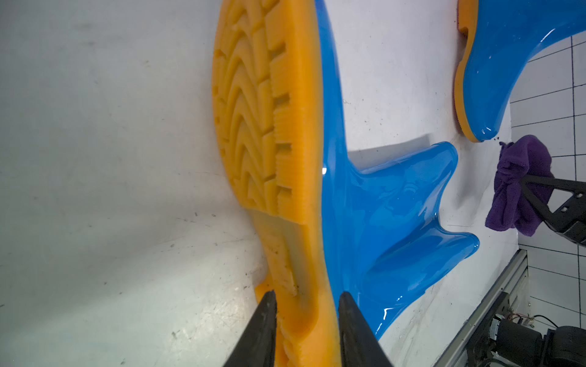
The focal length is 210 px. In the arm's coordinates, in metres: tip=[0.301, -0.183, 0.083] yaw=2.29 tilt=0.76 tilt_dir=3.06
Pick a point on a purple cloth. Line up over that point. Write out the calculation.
Purple cloth: pixel (526, 158)
Where the gripper would land: (249, 260)
Gap right in the image ≈ 0.366 m
Gap up in the image ≈ 0.089 m
Image right, in the arm's axes = (cos(yaw), sin(yaw)) = (cos(2.29), sin(2.29)) = (-0.659, 0.752)
Image up, in the arm's axes = (-sin(yaw), cos(yaw)) = (-0.752, -0.659)
Move = gap right * image right + gap up * image up = 0.366 * (-0.659, 0.752) + 0.089 * (-0.752, -0.659) = (-0.308, 0.217) m
Target = tip + move = (0.301, -0.183) + (-0.308, 0.217) = (-0.007, 0.034) m
Distance to move = sqrt((-0.308)^2 + 0.217^2) = 0.377 m
Lined up before the move (within 0.02 m)? 0.377 >= 0.02, so no
